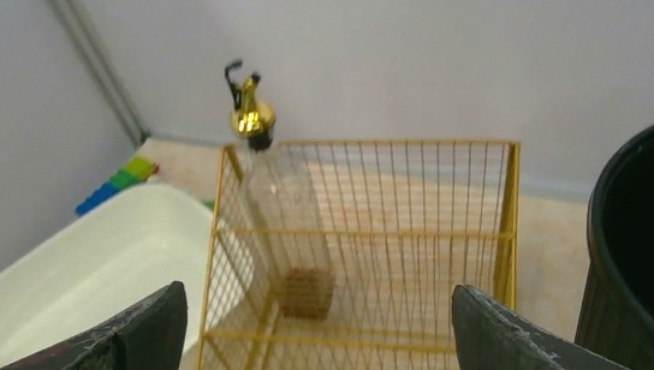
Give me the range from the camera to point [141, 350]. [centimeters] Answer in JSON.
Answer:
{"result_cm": 10.9}
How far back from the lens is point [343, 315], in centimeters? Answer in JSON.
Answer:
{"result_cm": 60.3}
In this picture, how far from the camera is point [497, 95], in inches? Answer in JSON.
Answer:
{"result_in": 25.4}
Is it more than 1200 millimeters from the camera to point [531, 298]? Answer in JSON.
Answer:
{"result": false}
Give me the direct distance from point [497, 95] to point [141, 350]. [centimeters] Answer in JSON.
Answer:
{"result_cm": 60.7}
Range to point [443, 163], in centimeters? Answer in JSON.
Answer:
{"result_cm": 74.7}
